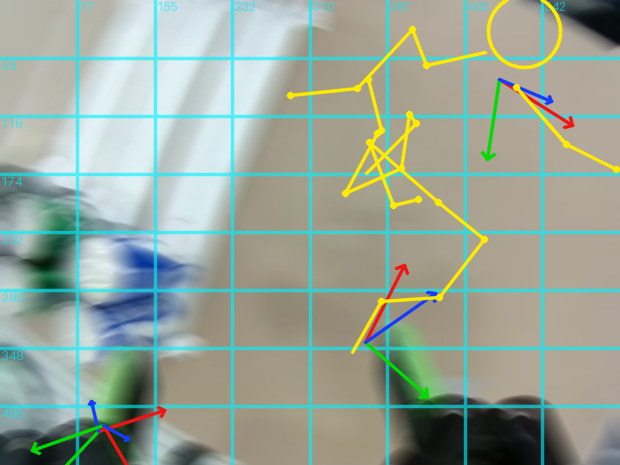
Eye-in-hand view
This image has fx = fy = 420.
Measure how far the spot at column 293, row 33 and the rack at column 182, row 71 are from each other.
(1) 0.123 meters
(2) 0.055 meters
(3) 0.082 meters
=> 1
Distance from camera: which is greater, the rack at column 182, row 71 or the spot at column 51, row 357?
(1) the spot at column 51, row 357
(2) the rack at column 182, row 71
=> 1
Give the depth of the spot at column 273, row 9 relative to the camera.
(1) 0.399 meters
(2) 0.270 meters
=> 1
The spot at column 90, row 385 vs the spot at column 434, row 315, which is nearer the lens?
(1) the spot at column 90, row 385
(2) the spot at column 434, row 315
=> 2
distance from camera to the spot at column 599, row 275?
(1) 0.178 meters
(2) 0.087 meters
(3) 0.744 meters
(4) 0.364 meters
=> 4
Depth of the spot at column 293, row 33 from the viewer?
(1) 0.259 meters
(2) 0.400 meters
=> 2
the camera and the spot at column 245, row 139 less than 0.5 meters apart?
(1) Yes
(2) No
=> 1
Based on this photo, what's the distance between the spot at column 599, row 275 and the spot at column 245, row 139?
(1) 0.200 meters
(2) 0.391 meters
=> 2
